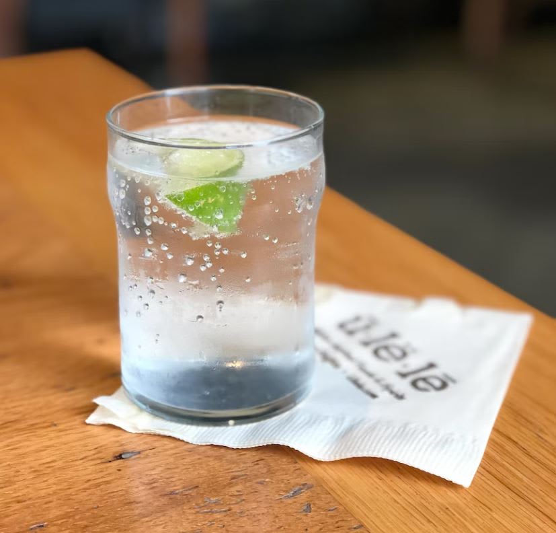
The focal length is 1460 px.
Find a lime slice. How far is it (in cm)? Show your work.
Location: (209, 193)
Opposite edges: (185, 138), (232, 232)
Span in the image = √((232 - 185)² + (232 - 138)²) = 105 px
Actual span ≈ 3.4 cm
Depth = focal length × actual span / span in the image = 1460 × 3.4 / 105 = 47.3 cm
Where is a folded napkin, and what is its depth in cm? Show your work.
Location: (379, 386)
Opposite edges: (90, 423), (517, 359)
Span in the image = √((517 - 90)² + (423 - 359)²) = 432 px
Actual span ≈ 15.4 cm
Depth = focal length × actual span / span in the image = 1460 × 15.4 / 432 = 52.0 cm
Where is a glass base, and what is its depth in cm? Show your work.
Location: (218, 414)
Opposite edges: (130, 399), (306, 395)
Span in the image = √((306 - 130)² + (399 - 395)²) = 176 px
Actual span ≈ 6.0 cm
Depth = focal length × actual span / span in the image = 1460 × 6.0 / 176 = 49.8 cm
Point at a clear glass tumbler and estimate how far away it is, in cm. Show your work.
Location: (215, 247)
Opposite edges: (215, 85), (218, 422)
Span in the image = √((218 - 215)² + (422 - 85)²) = 337 px
Actual span ≈ 11.2 cm
Depth = focal length × actual span / span in the image = 1460 × 11.2 / 337 = 48.5 cm
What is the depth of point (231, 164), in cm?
46.3
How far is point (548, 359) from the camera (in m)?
0.545
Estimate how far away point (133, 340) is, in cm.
49.8
